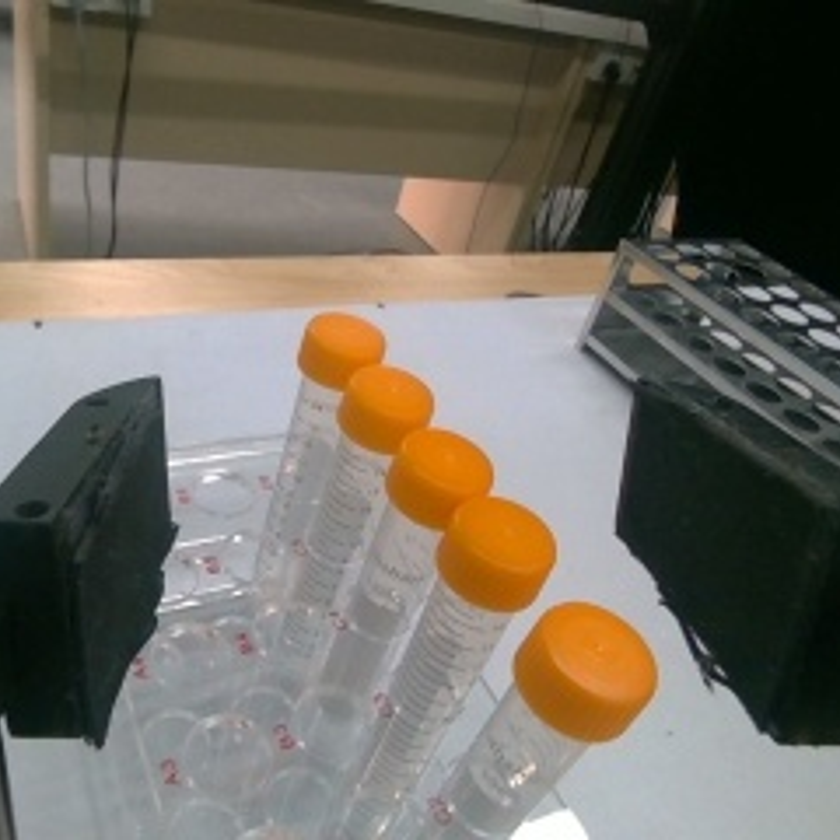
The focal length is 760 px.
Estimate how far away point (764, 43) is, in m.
1.271
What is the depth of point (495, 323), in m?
0.478
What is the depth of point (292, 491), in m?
0.210
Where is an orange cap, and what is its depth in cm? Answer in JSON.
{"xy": [582, 656], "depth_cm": 12.3}
